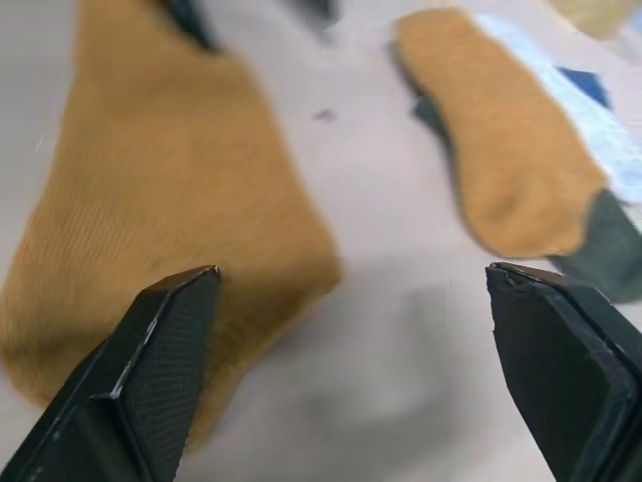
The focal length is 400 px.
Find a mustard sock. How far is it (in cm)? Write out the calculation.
Pixel: (173, 180)
Edge pixels: (44, 189), (339, 268)
Size in pixels = sqrt((339 - 44)^2 + (268 - 189)^2) = 305 px
True size: about 8.9 cm
Distance from the camera = focal length * true size / size in pixels = 400 * 8.9 / 305 = 11.7 cm
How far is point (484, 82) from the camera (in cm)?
20.4
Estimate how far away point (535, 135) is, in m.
0.20
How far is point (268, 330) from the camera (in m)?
0.11
